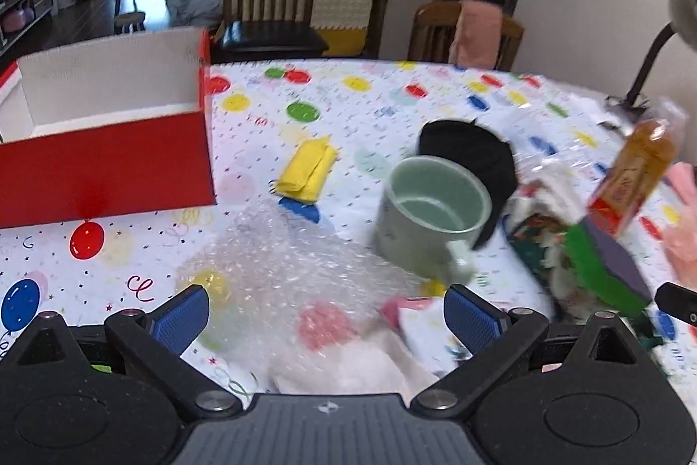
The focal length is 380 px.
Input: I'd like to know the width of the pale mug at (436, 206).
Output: Around 0.080 meters across.
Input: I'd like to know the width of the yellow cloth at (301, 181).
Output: Around 0.040 meters across.
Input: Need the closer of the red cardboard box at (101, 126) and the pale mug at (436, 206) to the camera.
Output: The red cardboard box, by the look of it.
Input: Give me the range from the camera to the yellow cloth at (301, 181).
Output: Approximately 0.362 meters.
